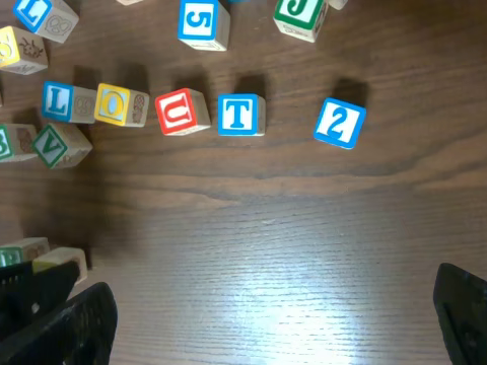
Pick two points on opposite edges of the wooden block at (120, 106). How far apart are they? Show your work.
True size: about 3.0 cm
Endpoints: (117, 125), (125, 88)
Size in the image = sqrt((125 - 117)^2 + (125 - 88)^2) = 38 px
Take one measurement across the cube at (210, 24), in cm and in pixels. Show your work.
True size: about 3.9 cm
Endpoints: (178, 23), (229, 26)
Size in the image = sqrt((229 - 178)^2 + (26 - 23)^2) = 51 px
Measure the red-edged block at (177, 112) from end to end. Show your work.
True size: about 3.8 cm
Endpoints: (159, 118), (205, 105)
Size in the image = sqrt((205 - 159)^2 + (118 - 105)^2) = 48 px
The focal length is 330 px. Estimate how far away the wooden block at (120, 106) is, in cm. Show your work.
Depth = focal length * true size / size in the image = 330 * 3.0 / 38 = 26.1 cm
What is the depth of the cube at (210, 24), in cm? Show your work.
Depth = focal length * true size / size in the image = 330 * 3.9 / 51 = 25.2 cm
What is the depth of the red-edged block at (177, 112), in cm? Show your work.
Depth = focal length * true size / size in the image = 330 * 3.8 / 48 = 26.1 cm
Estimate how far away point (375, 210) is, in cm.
26.1
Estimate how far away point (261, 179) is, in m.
0.278
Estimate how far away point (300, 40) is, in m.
0.258
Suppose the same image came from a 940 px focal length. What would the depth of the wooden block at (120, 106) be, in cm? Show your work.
Depth = focal length * true size / size in the image = 940 * 3.0 / 38 = 74.2 cm
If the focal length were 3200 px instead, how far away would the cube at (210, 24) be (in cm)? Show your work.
Depth = focal length * true size / size in the image = 3200 * 3.9 / 51 = 244.7 cm
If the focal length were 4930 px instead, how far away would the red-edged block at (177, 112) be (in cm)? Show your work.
Depth = focal length * true size / size in the image = 4930 * 3.8 / 48 = 390.3 cm
